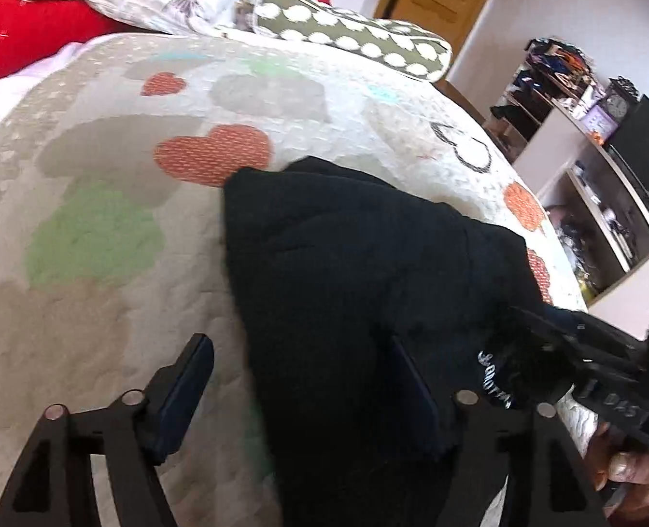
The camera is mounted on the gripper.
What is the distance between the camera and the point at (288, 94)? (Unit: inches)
About 10.9 inches
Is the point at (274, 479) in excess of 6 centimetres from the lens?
Yes
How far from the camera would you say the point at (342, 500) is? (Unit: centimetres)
About 9.2 centimetres
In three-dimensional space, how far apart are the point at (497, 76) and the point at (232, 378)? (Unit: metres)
About 2.828 metres
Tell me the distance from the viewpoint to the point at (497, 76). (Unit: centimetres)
About 184.8 centimetres
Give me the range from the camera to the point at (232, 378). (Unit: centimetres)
About 12.4 centimetres
